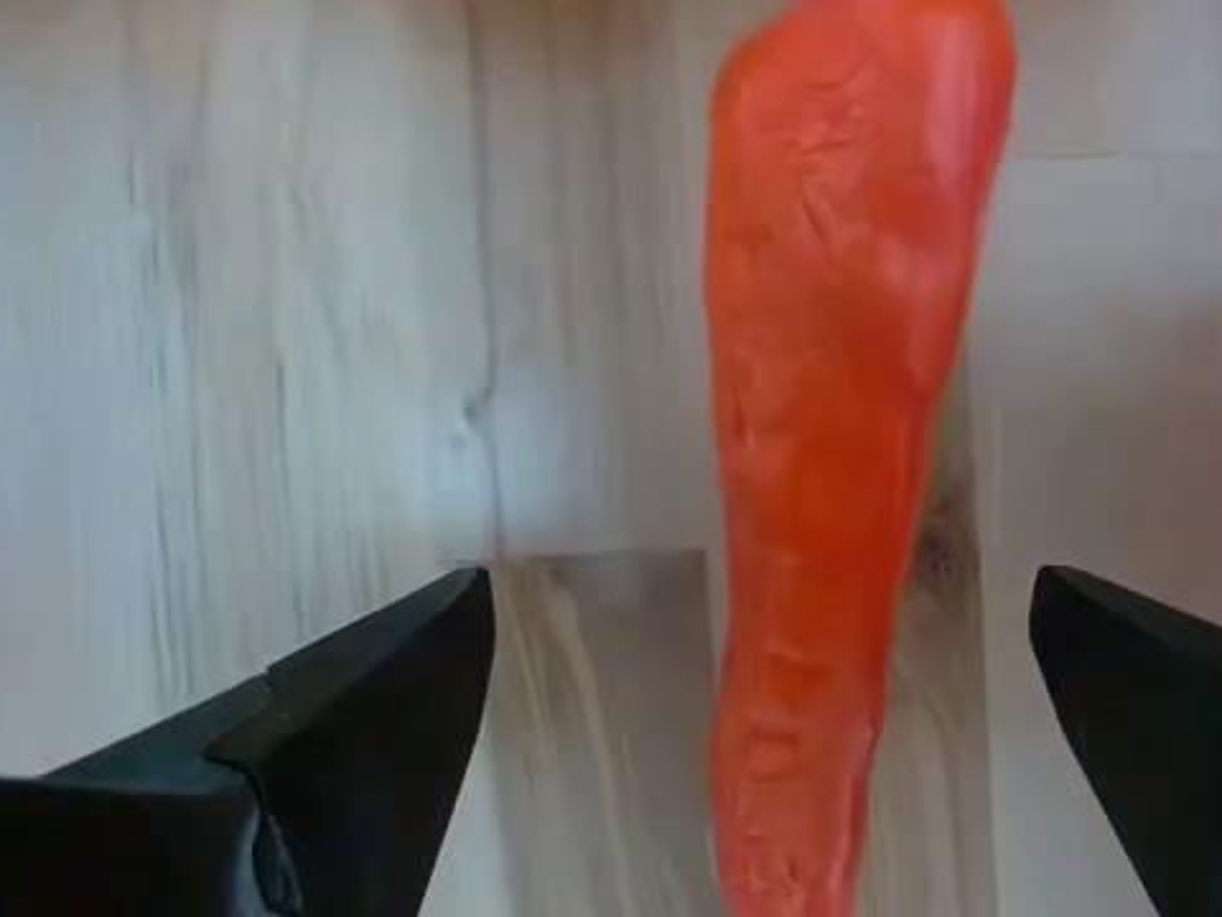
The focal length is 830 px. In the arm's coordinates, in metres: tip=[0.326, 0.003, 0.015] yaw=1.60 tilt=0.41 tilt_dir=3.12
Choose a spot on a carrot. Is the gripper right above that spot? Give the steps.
Carrot: pixel (846, 436)
Where the gripper would land: (763, 611)
Error right in the picture ≈ 0.009 m
Error up in the picture ≈ 0.022 m
Picture right, in the arm's axes = (cos(yaw), sin(yaw)) = (cos(1.60), sin(1.60)) = (-0.029, 1.000)
Picture up, in the arm's axes = (-sin(yaw), cos(yaw)) = (-1.000, -0.029)
Move = error right * picture right + error up * picture up = 0.009 * (-0.029, 1.000) + 0.022 * (-1.000, -0.029) = (-0.022, 0.008) m
Goal = tip + move = (0.326, 0.003) + (-0.022, 0.008) = (0.304, 0.011) m
Distance to move = sqrt((-0.022)^2 + 0.008^2) = 0.023 m
Lined up (within 0.02 m)? 0.023 >= 0.02, so no
